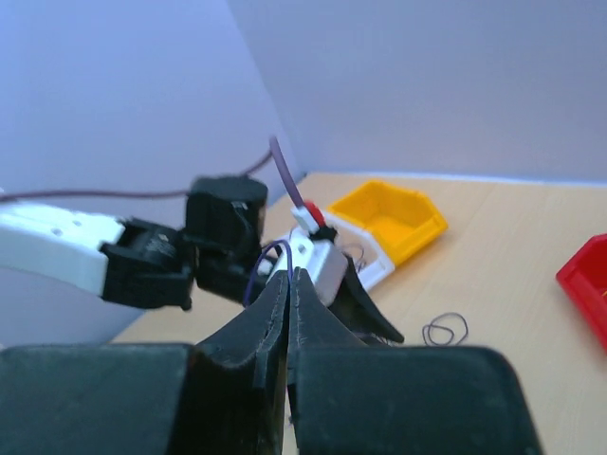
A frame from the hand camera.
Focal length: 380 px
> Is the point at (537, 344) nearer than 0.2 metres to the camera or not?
No
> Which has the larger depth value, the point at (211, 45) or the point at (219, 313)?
the point at (211, 45)
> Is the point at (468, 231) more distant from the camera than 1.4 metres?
No
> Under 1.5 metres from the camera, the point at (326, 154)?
Yes
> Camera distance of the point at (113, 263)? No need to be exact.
Roughly 0.32 metres from the viewpoint.
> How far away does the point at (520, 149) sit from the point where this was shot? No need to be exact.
The depth is 0.65 metres.
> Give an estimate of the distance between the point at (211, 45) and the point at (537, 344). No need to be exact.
They're about 0.87 metres apart.
